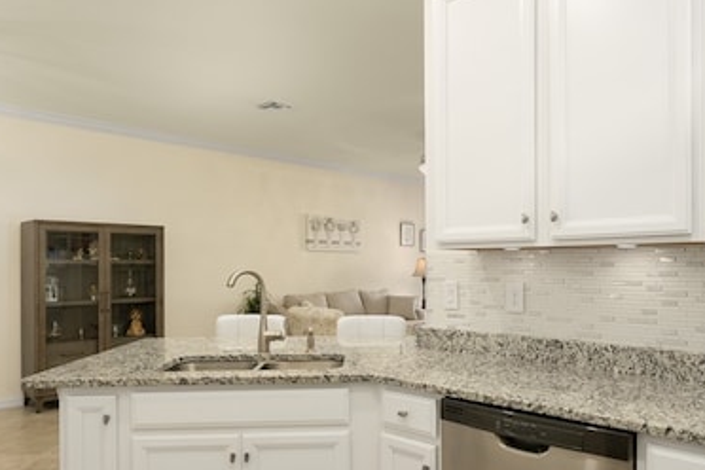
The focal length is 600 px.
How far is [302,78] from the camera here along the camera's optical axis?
14.3 feet

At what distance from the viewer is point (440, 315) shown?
8.69ft

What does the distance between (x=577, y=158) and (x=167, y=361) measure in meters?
1.72

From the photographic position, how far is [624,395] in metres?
1.69

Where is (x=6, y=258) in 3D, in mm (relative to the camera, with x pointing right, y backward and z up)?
(-2872, -5309, -215)

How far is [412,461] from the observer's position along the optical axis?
197 centimetres

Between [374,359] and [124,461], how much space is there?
3.20ft

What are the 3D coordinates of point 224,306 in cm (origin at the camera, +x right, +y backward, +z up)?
(-137, -666, -79)

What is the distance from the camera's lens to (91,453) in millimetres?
2139

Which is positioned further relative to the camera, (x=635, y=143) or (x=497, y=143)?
(x=497, y=143)

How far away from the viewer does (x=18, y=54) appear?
13.2 feet

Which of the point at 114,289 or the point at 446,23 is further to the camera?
the point at 114,289

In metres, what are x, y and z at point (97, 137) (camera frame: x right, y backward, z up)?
(-2.31, -5.82, 0.88)

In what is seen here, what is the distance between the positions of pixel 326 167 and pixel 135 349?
16.8 ft

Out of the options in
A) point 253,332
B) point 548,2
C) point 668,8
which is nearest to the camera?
point 668,8

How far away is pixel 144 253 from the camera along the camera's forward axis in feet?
19.4

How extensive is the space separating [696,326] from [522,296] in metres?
0.67

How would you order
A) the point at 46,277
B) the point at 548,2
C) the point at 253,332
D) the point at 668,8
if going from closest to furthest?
the point at 668,8 < the point at 548,2 < the point at 253,332 < the point at 46,277

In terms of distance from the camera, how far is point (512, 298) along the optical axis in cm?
240

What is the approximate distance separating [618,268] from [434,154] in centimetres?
82

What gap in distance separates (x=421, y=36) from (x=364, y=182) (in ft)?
15.3

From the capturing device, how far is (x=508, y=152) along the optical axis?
213 centimetres

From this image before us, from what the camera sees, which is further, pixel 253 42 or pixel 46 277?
pixel 46 277
